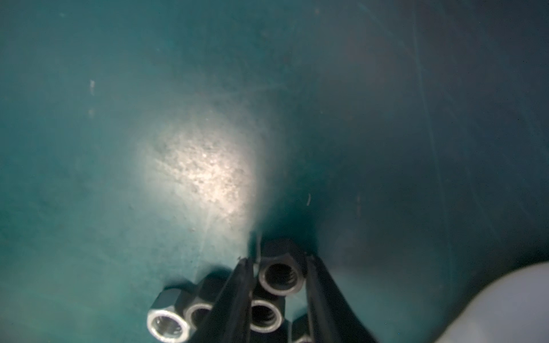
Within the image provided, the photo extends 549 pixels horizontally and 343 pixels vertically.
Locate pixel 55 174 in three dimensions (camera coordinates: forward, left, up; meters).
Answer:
(0.095, 0.108, -0.003)

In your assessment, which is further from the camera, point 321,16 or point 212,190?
point 212,190

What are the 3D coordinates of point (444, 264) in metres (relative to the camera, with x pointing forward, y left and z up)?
(0.090, -0.081, -0.042)

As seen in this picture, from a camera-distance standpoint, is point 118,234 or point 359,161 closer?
point 359,161

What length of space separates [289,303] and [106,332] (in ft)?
0.414

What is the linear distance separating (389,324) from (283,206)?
86 millimetres

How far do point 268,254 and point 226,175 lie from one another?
0.039 meters

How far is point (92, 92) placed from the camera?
0.082m

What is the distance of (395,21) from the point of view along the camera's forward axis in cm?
6.5

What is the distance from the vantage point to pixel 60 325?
13.0 centimetres

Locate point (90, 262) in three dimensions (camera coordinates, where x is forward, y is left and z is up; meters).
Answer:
(0.110, 0.105, -0.051)

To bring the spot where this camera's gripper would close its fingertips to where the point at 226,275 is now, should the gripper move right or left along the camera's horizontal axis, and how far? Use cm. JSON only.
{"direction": "left", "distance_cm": 2.6}

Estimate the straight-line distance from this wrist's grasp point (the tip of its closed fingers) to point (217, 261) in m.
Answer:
0.031

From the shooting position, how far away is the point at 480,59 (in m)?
0.066

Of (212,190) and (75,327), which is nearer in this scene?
(212,190)

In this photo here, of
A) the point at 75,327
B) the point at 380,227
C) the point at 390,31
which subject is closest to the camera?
the point at 390,31

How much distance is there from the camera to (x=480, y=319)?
8.8cm

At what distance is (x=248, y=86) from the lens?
0.075 meters

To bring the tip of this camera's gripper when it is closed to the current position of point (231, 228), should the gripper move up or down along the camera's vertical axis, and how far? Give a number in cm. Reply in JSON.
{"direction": "up", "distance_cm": 2.3}

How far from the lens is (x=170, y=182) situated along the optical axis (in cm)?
9.1

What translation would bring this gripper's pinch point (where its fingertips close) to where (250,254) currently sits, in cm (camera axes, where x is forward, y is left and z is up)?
(0.3, 1.2, 0.9)

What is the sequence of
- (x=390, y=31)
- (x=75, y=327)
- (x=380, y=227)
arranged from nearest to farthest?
(x=390, y=31)
(x=380, y=227)
(x=75, y=327)

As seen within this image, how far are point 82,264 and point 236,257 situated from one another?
93 mm

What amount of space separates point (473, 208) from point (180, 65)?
5.21 inches

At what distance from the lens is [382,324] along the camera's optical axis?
104 mm

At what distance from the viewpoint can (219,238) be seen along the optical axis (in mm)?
97
